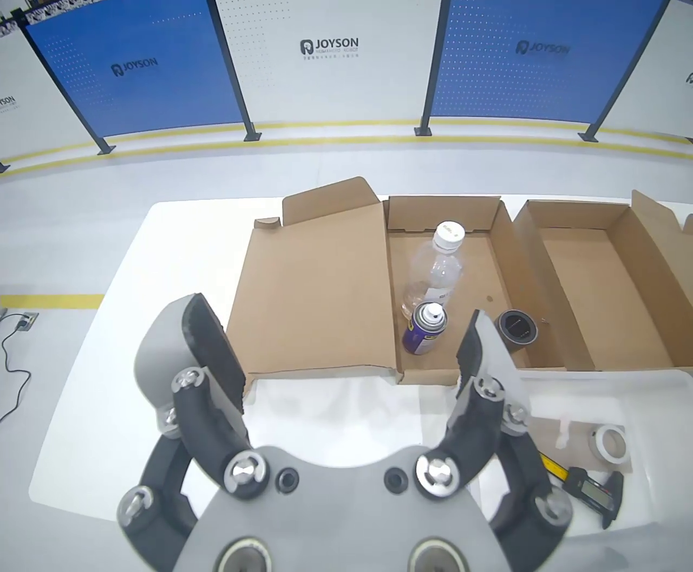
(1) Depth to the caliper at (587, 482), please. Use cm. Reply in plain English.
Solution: Depth: 28.7cm.
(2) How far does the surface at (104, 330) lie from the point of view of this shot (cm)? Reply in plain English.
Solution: About 44.4cm from the camera.
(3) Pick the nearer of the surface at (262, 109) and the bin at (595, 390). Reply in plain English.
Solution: The bin at (595, 390).
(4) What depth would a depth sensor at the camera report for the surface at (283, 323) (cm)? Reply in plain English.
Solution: Around 41.0cm.
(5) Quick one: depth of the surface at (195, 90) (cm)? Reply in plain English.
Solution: I'd estimate 195.5cm.
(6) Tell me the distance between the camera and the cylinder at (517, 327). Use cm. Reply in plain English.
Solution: 34.9cm, roughly.
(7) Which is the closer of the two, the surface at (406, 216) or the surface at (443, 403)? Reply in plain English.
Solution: Closer: the surface at (443, 403)
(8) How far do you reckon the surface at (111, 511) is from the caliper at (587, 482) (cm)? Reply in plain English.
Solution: My estimate is 61.2cm.
